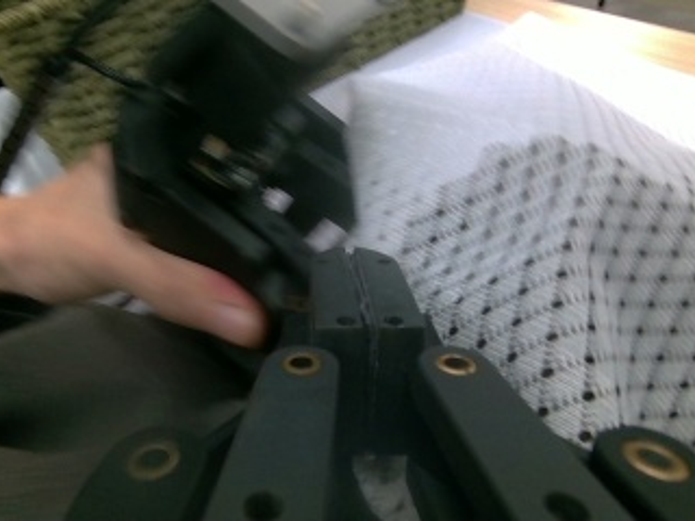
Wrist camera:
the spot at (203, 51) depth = 121 millimetres
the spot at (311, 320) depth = 85 millimetres
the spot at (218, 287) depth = 145 millimetres
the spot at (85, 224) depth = 156 millimetres
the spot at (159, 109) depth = 139 millimetres
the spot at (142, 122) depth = 136 millimetres
